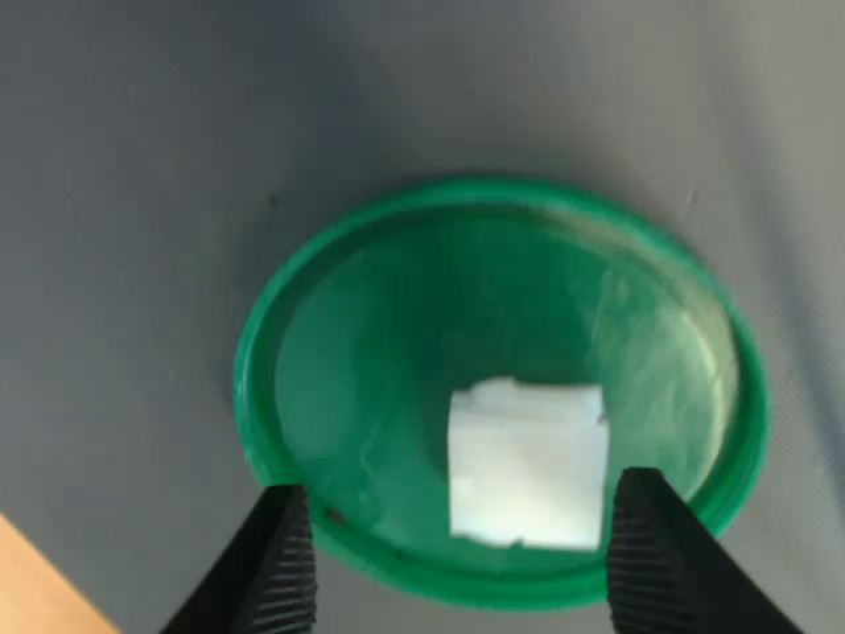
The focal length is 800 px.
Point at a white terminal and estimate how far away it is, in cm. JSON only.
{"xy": [528, 464], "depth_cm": 14.3}
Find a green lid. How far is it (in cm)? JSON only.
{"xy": [329, 385], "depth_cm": 14.4}
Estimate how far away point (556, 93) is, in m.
0.113
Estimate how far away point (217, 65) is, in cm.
11.7
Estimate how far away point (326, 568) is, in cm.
16.8
